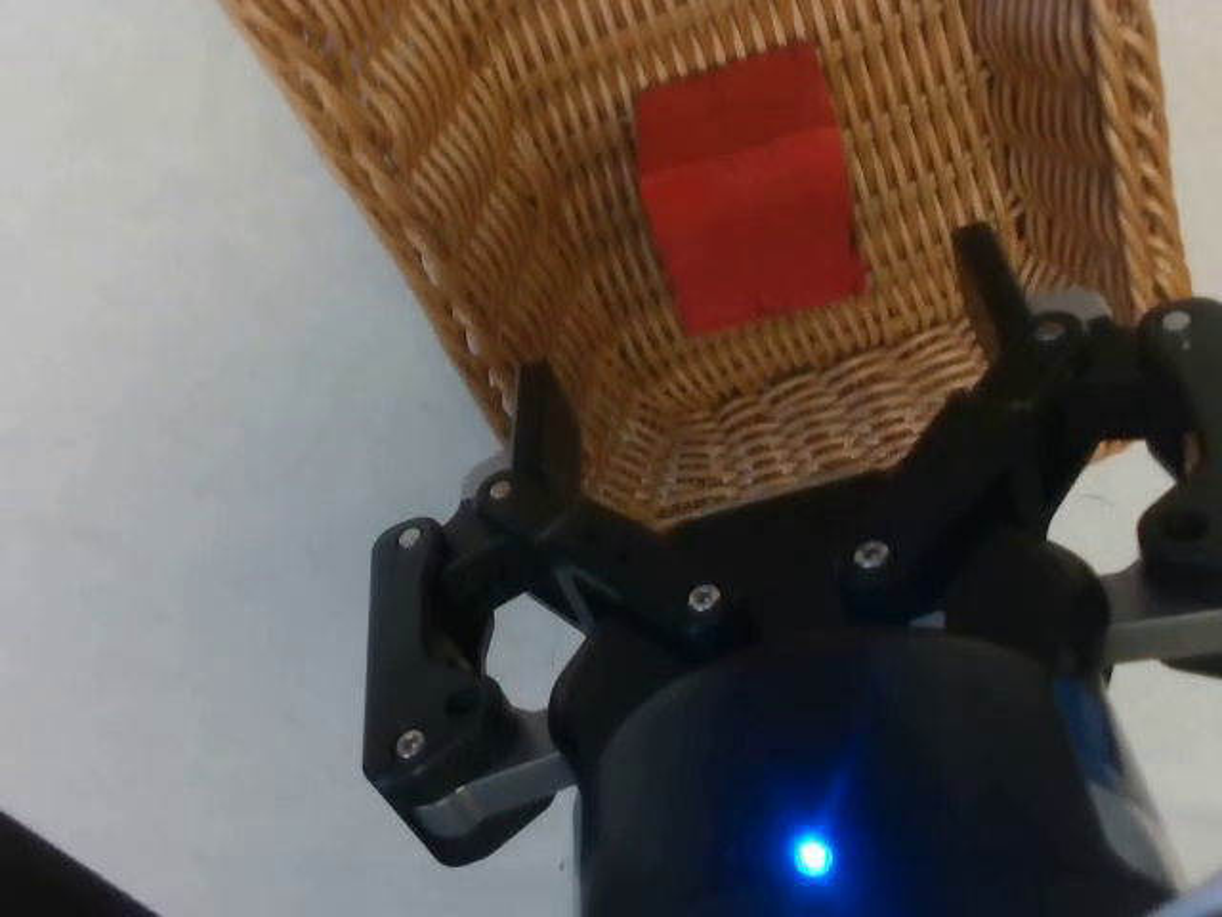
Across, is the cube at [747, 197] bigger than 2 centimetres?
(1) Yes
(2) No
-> (1) Yes
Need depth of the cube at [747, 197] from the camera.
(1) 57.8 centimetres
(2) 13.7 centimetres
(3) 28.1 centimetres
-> (3) 28.1 centimetres
